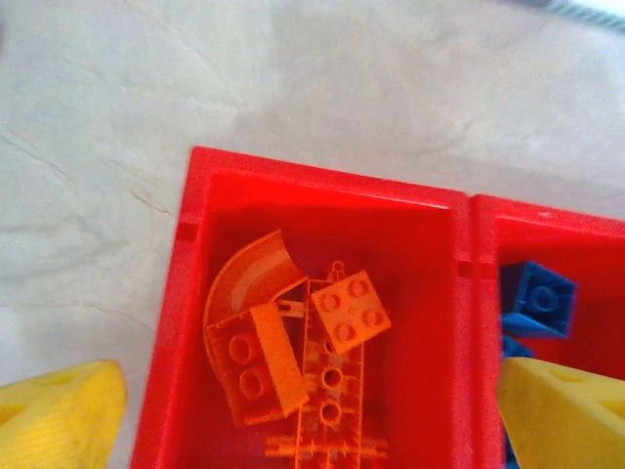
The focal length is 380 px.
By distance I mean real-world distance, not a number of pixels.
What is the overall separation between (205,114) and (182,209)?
0.117 m

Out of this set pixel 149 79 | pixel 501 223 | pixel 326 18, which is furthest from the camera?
pixel 326 18

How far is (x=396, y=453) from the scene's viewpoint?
18.4 centimetres

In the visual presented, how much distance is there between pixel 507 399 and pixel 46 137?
249 mm

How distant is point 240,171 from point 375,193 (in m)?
0.056

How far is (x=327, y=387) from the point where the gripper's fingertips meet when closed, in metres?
0.101

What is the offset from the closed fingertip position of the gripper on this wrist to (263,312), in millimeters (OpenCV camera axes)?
(-21, 0, 83)

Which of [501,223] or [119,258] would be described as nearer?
[501,223]

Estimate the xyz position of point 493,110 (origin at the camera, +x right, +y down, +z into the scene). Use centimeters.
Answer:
(13.9, -9.3, 28.3)

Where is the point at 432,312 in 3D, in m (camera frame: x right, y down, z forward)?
(0.056, 0.034, 0.171)

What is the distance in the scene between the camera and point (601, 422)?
6.2 cm

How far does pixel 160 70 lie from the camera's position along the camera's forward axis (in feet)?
0.778

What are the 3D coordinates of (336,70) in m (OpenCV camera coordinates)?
(0.020, -0.114, 0.263)

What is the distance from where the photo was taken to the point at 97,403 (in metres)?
0.082

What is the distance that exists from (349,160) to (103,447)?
0.667 ft

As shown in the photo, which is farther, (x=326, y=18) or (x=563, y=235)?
(x=326, y=18)

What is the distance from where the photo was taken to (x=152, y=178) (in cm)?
22.0

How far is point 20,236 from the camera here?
19.9cm

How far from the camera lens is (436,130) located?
268mm

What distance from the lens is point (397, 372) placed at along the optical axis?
0.195 metres

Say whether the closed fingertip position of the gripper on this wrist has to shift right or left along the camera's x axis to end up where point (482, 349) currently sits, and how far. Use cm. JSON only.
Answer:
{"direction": "right", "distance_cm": 6.8}

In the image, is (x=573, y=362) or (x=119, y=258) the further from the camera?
(x=573, y=362)

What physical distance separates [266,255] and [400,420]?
0.345 ft

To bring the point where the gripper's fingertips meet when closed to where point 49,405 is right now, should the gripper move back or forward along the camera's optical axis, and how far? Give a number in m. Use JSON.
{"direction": "back", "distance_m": 0.025}

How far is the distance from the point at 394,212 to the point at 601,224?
0.328ft

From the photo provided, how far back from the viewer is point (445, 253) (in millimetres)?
165

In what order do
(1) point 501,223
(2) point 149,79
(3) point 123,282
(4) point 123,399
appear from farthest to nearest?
1. (2) point 149,79
2. (3) point 123,282
3. (1) point 501,223
4. (4) point 123,399
